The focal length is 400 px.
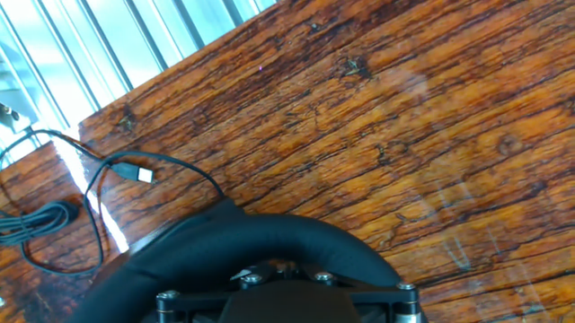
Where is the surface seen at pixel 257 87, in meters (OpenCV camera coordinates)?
(-0.029, -0.069, 0.351)

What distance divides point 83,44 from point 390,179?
30.2 centimetres

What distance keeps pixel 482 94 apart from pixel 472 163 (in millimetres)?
56

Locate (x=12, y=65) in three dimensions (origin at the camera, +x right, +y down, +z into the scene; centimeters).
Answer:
(-26.8, -9.7, 38.8)

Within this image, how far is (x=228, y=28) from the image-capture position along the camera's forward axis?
34.5 centimetres

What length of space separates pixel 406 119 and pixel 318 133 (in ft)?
0.242

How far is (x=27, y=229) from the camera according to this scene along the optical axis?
0.415 meters

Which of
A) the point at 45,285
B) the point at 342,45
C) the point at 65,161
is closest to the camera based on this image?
the point at 342,45

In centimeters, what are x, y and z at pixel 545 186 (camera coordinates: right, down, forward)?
(20.4, 1.5, 32.7)

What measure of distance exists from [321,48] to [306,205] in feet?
0.453

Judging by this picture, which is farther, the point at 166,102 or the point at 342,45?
the point at 166,102

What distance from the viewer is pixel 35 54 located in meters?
0.383

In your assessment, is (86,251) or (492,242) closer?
(492,242)

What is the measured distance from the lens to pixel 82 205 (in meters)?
0.411

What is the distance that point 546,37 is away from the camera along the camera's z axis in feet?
0.993

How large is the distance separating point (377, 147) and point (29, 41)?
0.337 meters

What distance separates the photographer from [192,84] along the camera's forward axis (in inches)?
14.20

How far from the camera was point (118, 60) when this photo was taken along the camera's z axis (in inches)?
14.53

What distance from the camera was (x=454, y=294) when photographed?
0.362 metres

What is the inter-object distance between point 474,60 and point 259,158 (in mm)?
193

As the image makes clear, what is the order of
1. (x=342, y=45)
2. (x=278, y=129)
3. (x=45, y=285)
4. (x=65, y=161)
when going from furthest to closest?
(x=45, y=285)
(x=65, y=161)
(x=278, y=129)
(x=342, y=45)

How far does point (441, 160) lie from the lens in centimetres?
33.7

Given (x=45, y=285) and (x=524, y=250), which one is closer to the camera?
(x=524, y=250)
